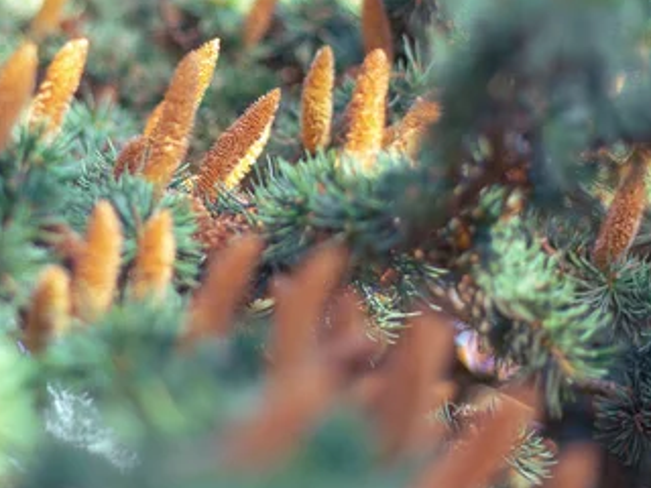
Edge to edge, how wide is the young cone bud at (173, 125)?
1.2 cm
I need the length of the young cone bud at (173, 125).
4.5 cm
